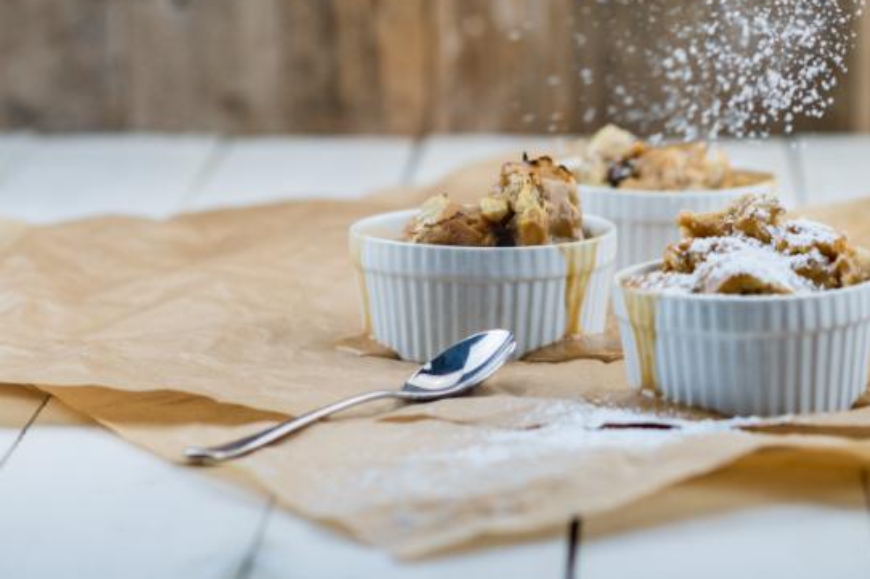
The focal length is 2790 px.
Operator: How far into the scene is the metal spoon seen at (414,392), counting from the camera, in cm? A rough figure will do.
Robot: 95cm.
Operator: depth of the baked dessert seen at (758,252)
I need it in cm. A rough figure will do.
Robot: 97cm.
